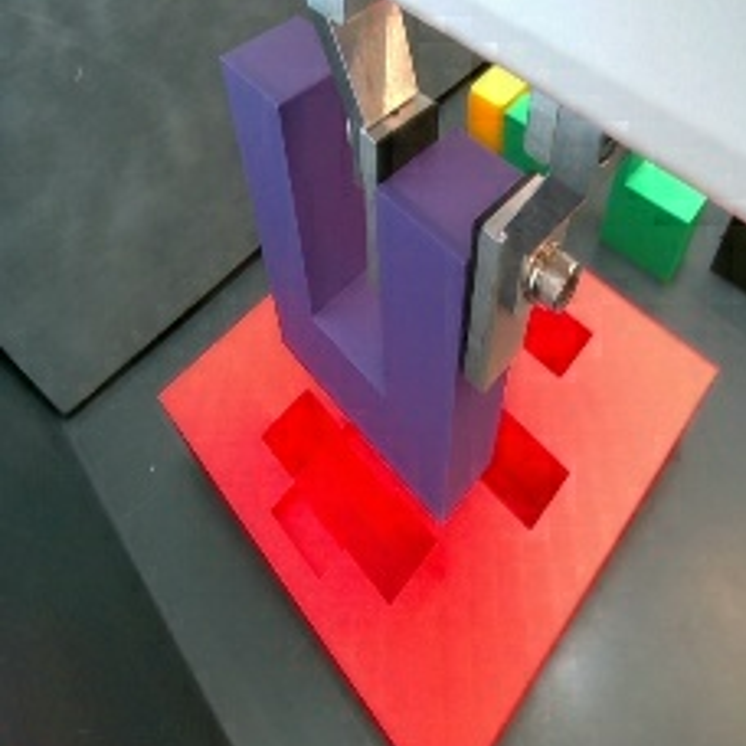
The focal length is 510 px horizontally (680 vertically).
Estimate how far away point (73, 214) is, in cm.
35.6
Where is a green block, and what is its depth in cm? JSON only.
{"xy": [652, 214], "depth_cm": 36.8}
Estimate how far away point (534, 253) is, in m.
0.11
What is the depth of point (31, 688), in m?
0.19
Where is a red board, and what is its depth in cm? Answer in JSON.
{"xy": [440, 633], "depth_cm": 23.4}
